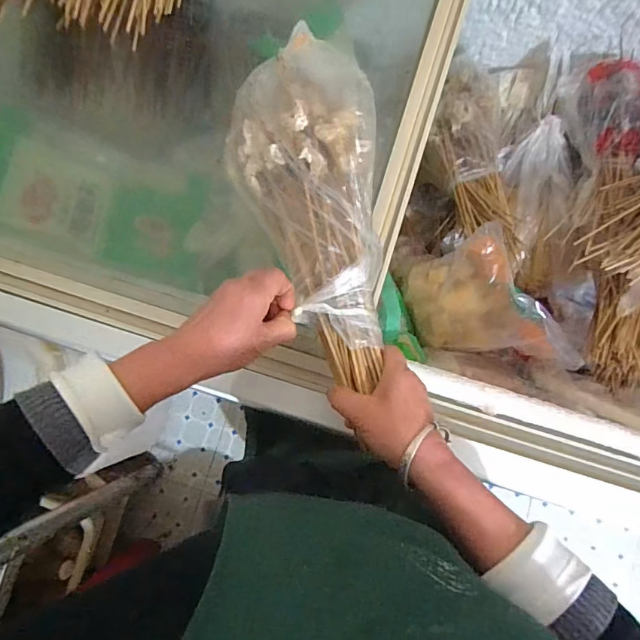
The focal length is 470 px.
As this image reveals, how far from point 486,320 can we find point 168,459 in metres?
0.982

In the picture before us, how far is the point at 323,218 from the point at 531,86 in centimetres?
65.4

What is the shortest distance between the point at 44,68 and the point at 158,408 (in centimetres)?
87.5

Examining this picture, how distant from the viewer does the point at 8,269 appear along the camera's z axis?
0.547 meters

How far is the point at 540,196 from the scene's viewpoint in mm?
826

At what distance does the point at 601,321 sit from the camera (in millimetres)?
701

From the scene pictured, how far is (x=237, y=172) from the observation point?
0.486m

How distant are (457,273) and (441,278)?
0.029 meters

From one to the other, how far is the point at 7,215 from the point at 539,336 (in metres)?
0.780

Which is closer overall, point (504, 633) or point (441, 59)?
point (504, 633)

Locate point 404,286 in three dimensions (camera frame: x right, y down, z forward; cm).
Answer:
(14.6, -5.8, 80.4)

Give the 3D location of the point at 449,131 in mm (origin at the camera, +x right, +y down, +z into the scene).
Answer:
(221, -321, 793)

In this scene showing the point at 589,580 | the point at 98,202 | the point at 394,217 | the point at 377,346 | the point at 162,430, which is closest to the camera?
the point at 589,580

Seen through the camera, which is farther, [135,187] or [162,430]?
[162,430]

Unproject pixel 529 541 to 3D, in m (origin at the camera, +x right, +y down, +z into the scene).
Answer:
(0.150, 0.159, 0.334)

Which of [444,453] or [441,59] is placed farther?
[441,59]

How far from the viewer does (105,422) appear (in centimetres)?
33.9

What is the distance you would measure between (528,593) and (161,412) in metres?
1.133

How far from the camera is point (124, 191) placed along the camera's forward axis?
74.2 centimetres

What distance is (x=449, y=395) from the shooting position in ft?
1.802

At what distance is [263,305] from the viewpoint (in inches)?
15.58

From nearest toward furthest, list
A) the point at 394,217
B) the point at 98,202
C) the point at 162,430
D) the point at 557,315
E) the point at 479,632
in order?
the point at 479,632
the point at 394,217
the point at 98,202
the point at 557,315
the point at 162,430

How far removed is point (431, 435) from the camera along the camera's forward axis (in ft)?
1.230
